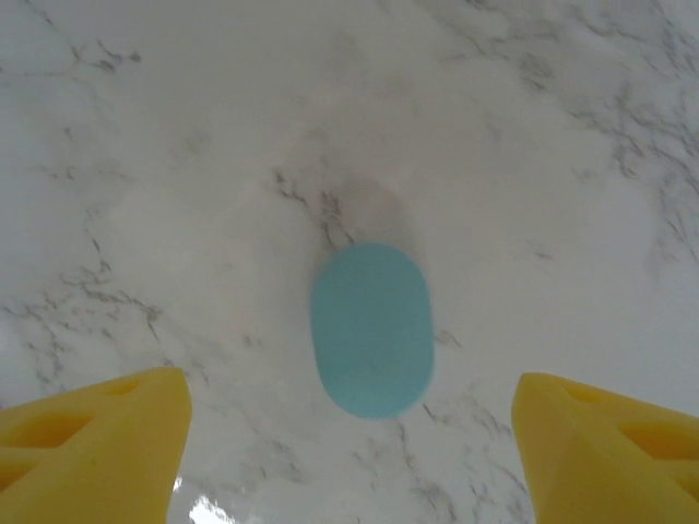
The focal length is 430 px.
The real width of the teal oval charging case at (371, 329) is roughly 0.04 m.
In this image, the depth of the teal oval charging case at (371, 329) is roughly 0.14 m.
